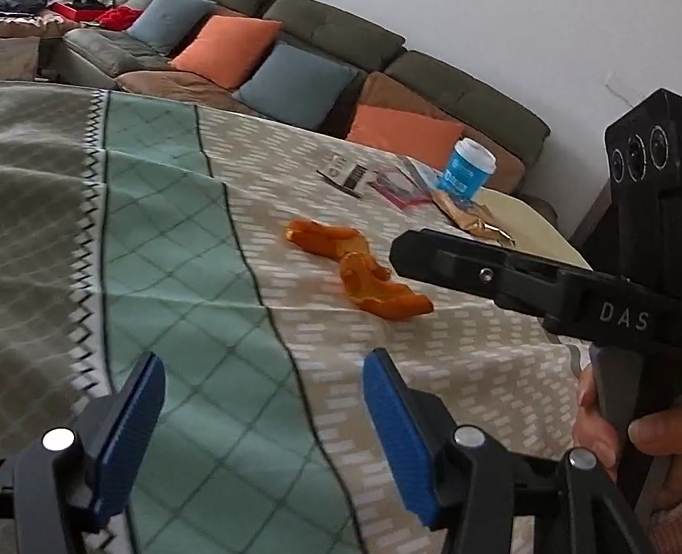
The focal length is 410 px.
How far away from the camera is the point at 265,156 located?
1.148 feet

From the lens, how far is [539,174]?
154.1 cm

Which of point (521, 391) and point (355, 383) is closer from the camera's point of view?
point (355, 383)

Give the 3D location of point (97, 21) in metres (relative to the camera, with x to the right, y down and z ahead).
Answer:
(-1.315, -1.446, 1.675)

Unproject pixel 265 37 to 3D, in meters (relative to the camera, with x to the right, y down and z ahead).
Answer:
(-0.289, -1.027, 1.526)

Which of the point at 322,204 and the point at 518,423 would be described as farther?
the point at 322,204

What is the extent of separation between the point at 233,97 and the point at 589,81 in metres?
1.48

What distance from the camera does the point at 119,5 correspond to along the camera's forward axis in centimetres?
187.3

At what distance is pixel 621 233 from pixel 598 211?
1490 mm

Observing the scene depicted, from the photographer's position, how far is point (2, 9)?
1357mm

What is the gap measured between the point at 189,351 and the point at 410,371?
0.12 meters

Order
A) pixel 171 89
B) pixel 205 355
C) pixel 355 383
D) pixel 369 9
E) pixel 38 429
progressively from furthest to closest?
pixel 369 9 > pixel 171 89 > pixel 355 383 > pixel 205 355 > pixel 38 429

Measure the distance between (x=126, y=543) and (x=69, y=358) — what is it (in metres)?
0.07

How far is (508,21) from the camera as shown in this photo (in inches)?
53.99

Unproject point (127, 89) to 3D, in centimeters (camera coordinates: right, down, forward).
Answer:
(-78.9, -71.3, 128.5)

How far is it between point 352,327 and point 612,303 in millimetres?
146

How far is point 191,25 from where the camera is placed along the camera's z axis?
65.45 inches

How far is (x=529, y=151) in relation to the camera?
1.39m

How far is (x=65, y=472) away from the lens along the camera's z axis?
59 millimetres

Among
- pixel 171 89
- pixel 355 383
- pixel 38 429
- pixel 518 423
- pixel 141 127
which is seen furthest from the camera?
pixel 171 89

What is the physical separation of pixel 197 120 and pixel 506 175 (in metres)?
1.26

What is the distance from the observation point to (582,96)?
1.35m

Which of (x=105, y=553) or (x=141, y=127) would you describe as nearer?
(x=105, y=553)
